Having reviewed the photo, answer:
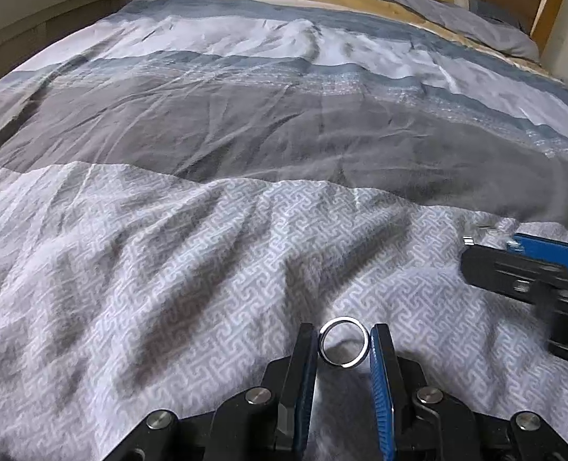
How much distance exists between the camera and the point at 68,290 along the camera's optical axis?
13.2 cm

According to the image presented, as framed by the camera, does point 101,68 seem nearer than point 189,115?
No

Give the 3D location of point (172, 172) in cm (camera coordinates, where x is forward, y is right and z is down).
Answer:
(19.7, -7.2, -3.7)

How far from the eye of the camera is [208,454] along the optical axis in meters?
0.06

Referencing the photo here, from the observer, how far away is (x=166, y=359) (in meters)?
0.12

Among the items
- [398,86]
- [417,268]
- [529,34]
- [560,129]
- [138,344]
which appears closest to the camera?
[138,344]

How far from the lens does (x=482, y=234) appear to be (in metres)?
0.18

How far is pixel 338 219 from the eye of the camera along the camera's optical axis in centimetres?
17.7

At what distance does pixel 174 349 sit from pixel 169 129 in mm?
175

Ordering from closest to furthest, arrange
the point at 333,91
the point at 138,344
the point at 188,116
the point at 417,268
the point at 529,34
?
the point at 138,344
the point at 417,268
the point at 188,116
the point at 333,91
the point at 529,34

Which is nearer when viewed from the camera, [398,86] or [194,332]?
[194,332]

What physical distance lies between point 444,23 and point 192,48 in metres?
1.12

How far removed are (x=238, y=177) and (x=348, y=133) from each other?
0.10m

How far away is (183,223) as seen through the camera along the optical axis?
167 millimetres

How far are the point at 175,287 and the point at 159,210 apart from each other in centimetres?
5.3

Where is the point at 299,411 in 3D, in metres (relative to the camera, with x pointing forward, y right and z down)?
(0.073, 0.002, 0.045)

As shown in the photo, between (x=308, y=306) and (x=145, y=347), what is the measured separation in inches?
2.84

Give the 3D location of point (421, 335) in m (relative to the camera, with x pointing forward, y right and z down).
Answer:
(0.131, 0.061, 0.047)

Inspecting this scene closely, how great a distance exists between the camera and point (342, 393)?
11.2 centimetres

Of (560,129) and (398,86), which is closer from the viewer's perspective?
(398,86)

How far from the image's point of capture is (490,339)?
129 mm

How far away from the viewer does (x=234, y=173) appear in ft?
0.66

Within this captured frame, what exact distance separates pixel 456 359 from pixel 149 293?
14.0 centimetres
